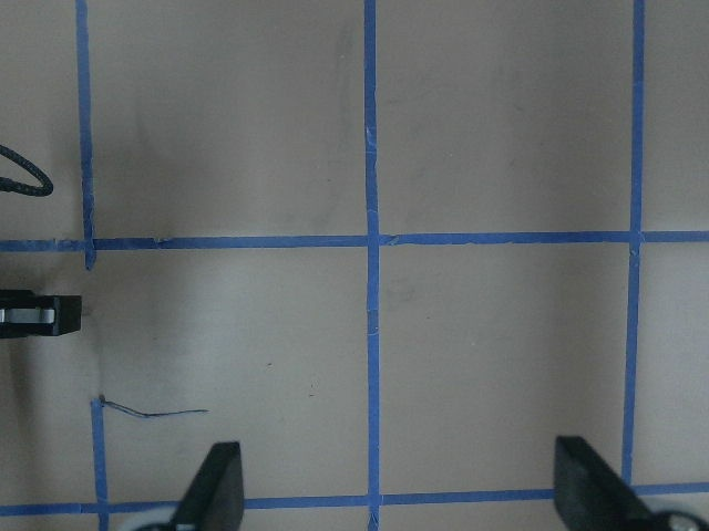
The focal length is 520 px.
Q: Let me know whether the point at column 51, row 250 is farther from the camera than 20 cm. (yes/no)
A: Yes.
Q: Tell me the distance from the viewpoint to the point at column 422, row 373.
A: 46.9 cm.
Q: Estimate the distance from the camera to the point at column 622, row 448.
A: 48.3 cm.
